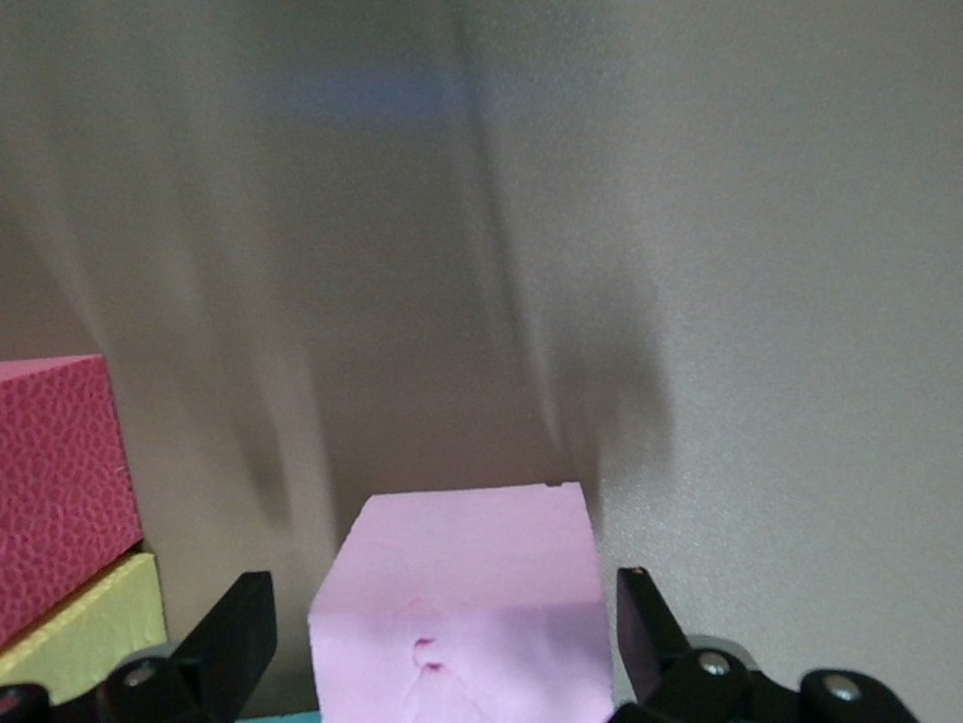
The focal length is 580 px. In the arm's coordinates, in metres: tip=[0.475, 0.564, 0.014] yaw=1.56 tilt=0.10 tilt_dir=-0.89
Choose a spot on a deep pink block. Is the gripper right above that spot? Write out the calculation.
Deep pink block: at (53, 475)
Going straight down, the gripper lands at: (446, 576)
Error right in the image ≈ -0.102 m
Error up in the image ≈ 0.033 m
Image right, in the arm's axes = (cos(yaw), sin(yaw)) = (cos(1.56), sin(1.56)) = (0.011, 1.000)
Image up, in the arm's axes = (-sin(yaw), cos(yaw)) = (-1.000, 0.011)
Move = error right × image right + error up × image up = -0.102 × (0.011, 1.000) + 0.033 × (-1.000, 0.011) = (-0.034, -0.102) m
Target = tip + move = (0.475, 0.564) + (-0.034, -0.102) = (0.441, 0.462) m
Length of the move = √((-0.034)² + (-0.102)²) = 0.108 m
Lined up (within 0.02 m)? 0.108 ≥ 0.02, so no
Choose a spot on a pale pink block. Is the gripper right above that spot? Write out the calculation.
Pale pink block: at (459, 595)
Going straight down, the gripper lands at: (446, 576)
Error right in the image ≈ 0.009 m
Error up in the image ≈ 0.019 m (measured in the arm's xy plane; from this camera angle, the point appears below the landing spot)
Image right, in the arm's axes = (cos(yaw), sin(yaw)) = (cos(1.56), sin(1.56)) = (0.011, 1.000)
Image up, in the arm's axes = (-sin(yaw), cos(yaw)) = (-1.000, 0.011)
Move = error right × image right + error up × image up = 0.009 × (0.011, 1.000) + 0.019 × (-1.000, 0.011) = (-0.019, 0.009) m
Target = tip + move = (0.475, 0.564) + (-0.019, 0.009) = (0.456, 0.573) m
Length of the move = √((-0.019)² + 0.009²) = 0.021 m
Lined up (within 0.02 m)? 0.021 ≥ 0.02, so no
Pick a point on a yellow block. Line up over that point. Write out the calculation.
Yellow block: at (83, 624)
Going straight down, the gripper lands at: (446, 576)
Error right in the image ≈ -0.095 m
Error up in the image ≈ -0.007 m
Image right, in the arm's axes = (cos(yaw), sin(yaw)) = (cos(1.56), sin(1.56)) = (0.011, 1.000)
Image up, in the arm's axes = (-sin(yaw), cos(yaw)) = (-1.000, 0.011)
Move = error right × image right + error up × image up = -0.095 × (0.011, 1.000) + (-0.007) × (-1.000, 0.011) = (0.006, -0.095) m
Target = tip + move = (0.475, 0.564) + (0.006, -0.095) = (0.481, 0.469) m
Length of the move = √(0.006² + (-0.095)²) = 0.095 m
Lined up to begin with (within 0.02 m)? 0.095 ≥ 0.02, so no
